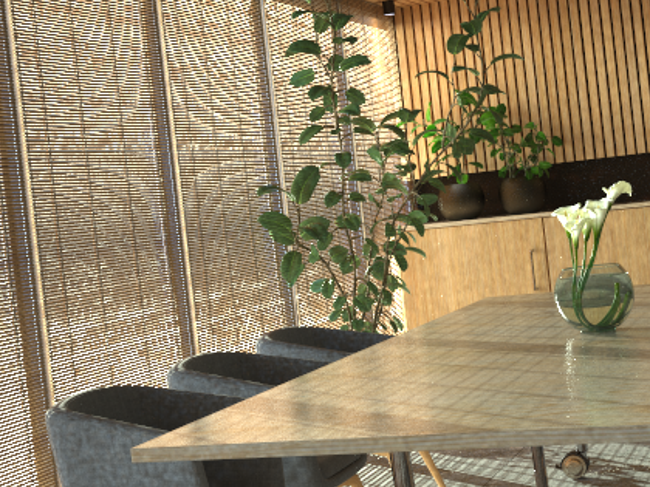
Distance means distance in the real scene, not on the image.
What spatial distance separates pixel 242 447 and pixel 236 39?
511 centimetres

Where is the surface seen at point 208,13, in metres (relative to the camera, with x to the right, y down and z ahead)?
(-0.68, -1.34, 7.91)

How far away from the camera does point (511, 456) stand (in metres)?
7.68

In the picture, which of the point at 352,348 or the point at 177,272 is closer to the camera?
the point at 352,348

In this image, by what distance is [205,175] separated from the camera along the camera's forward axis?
7.67 meters

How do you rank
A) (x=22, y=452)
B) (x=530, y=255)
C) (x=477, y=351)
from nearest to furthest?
(x=477, y=351) < (x=22, y=452) < (x=530, y=255)

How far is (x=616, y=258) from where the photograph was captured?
33.5ft

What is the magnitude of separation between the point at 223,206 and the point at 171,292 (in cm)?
88

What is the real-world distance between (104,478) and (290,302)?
4303mm

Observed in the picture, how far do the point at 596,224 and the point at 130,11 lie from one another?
302 centimetres

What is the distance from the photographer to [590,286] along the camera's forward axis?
196 inches

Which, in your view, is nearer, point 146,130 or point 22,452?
point 22,452

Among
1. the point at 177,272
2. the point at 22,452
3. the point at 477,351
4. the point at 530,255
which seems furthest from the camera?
the point at 530,255

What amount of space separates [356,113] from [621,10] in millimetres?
3592

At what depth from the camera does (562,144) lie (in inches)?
431

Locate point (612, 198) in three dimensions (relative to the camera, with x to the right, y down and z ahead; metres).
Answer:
(1.06, -0.17, 5.07)

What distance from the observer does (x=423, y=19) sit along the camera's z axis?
11243mm

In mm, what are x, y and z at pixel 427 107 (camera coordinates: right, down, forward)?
(846, -1122, 11280)

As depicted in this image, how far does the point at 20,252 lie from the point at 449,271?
5219mm

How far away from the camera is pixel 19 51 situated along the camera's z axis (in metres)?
6.01

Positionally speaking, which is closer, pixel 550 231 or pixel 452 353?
pixel 452 353

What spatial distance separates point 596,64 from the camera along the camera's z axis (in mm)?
10778

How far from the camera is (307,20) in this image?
943 cm
